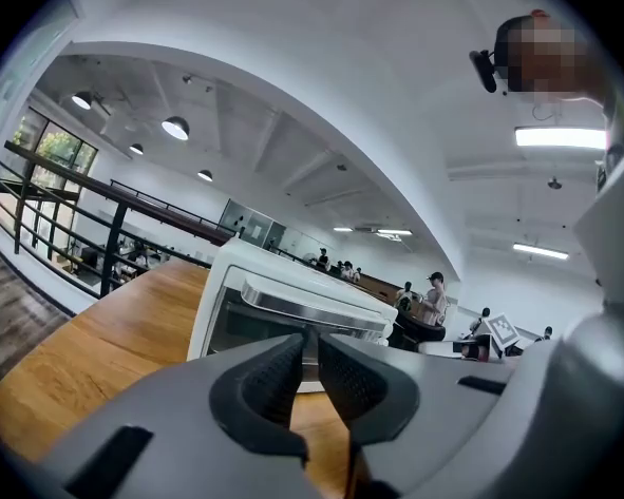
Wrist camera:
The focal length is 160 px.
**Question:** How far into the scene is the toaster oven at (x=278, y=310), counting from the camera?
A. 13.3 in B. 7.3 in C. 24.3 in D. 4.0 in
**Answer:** B

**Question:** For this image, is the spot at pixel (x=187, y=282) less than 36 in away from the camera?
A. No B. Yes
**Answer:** B

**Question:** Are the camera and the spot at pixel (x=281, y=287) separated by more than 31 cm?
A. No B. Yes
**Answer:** A

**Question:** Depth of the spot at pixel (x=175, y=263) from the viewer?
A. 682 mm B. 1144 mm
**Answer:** A

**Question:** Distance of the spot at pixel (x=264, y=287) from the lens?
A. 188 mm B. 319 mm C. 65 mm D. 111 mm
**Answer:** A

